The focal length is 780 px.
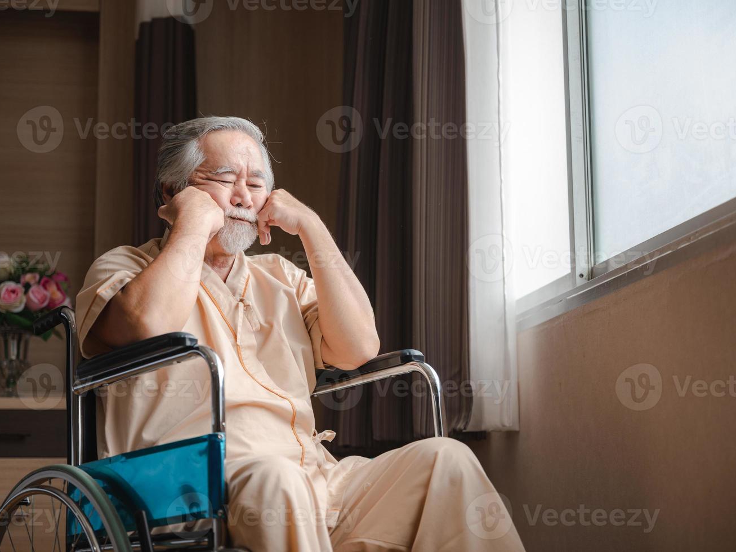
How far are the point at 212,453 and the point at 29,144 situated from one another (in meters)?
2.79

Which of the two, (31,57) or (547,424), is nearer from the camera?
(547,424)

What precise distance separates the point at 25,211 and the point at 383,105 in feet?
5.67

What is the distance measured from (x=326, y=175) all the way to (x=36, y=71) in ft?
4.47

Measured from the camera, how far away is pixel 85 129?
349 cm

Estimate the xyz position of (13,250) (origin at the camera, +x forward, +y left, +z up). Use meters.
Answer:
(3.40, 1.53, 0.11)

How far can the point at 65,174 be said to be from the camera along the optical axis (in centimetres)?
346

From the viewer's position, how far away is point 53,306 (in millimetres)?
2859

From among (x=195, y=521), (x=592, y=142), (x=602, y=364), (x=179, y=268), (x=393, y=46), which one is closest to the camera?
(x=195, y=521)

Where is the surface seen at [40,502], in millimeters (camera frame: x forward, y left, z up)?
(2661, 1103, -762)

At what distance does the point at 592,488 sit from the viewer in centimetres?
178

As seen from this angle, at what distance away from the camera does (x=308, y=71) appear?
359 centimetres

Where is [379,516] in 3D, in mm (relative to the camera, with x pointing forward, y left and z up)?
(1343, -20, -412)

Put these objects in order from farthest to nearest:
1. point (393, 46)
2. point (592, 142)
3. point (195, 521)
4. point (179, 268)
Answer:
point (393, 46) > point (592, 142) > point (179, 268) > point (195, 521)

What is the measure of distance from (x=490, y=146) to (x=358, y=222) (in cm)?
64

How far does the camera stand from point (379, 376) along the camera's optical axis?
161 cm

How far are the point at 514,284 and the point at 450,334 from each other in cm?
24

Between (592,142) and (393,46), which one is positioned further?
(393,46)

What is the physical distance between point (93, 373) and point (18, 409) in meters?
1.62

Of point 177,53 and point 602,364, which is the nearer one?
point 602,364

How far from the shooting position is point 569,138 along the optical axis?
211 centimetres

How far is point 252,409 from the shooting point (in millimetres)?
1458

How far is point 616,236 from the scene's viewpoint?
1923 millimetres
